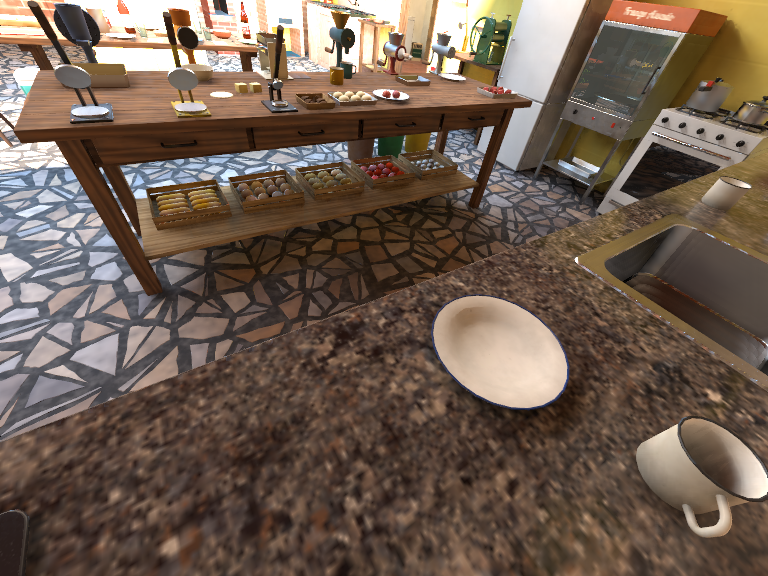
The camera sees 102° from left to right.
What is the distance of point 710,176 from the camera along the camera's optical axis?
1226mm

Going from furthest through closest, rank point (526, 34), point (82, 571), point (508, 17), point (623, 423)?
point (508, 17) → point (526, 34) → point (623, 423) → point (82, 571)

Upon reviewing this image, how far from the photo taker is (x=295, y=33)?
660.6cm

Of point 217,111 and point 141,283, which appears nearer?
point 217,111

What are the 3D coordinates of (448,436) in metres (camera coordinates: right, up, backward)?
(0.081, -0.187, -0.390)

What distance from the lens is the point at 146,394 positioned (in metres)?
0.39

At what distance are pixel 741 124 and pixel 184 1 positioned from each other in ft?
19.17

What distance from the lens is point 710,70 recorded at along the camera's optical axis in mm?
2401

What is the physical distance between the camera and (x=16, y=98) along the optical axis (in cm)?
333.1

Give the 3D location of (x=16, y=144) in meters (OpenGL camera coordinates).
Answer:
(-3.106, 1.213, -2.626)

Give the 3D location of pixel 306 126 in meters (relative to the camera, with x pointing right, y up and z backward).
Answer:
(-0.379, 0.789, -1.518)

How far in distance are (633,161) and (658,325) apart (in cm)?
265.4

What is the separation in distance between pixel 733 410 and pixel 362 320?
0.57 m

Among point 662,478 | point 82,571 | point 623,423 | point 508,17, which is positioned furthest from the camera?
point 508,17

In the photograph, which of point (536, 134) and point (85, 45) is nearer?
point (85, 45)

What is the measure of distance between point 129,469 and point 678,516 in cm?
61.0

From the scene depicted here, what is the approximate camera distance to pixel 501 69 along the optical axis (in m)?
3.06

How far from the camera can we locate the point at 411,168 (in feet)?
8.60

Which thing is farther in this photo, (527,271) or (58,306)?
(58,306)

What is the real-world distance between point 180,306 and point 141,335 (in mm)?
213

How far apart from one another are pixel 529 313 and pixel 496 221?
2.26 metres

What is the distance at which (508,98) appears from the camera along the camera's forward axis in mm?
2106

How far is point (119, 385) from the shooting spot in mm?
1291
